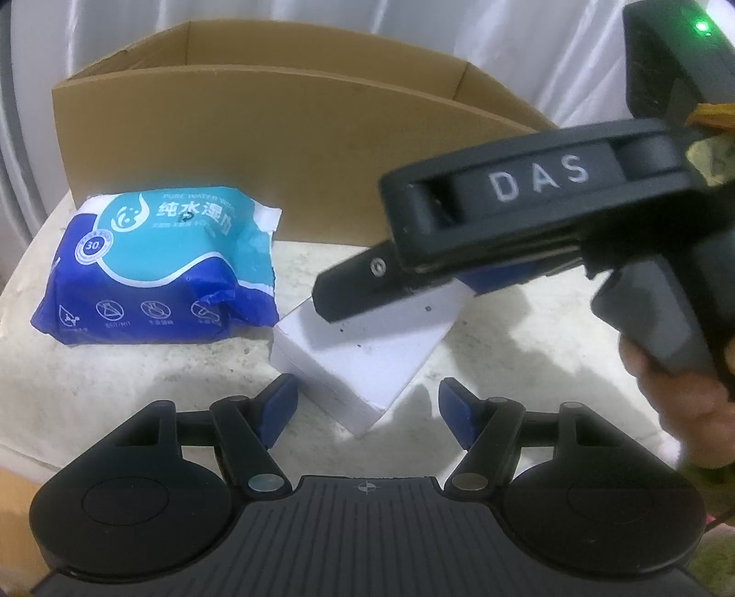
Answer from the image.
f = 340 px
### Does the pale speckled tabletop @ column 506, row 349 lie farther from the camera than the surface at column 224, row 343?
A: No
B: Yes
B: Yes

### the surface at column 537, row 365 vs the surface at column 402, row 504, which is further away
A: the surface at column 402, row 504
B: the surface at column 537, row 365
B: the surface at column 537, row 365

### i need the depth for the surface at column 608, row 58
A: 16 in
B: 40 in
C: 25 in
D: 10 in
A: 16 in

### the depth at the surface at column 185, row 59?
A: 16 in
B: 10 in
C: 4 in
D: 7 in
B: 10 in

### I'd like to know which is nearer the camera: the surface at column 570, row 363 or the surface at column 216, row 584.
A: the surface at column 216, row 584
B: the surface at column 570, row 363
A: the surface at column 216, row 584

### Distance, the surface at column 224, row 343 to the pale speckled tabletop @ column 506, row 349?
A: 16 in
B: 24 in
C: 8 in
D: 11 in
C: 8 in

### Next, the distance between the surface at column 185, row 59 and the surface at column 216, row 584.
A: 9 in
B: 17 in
B: 17 in

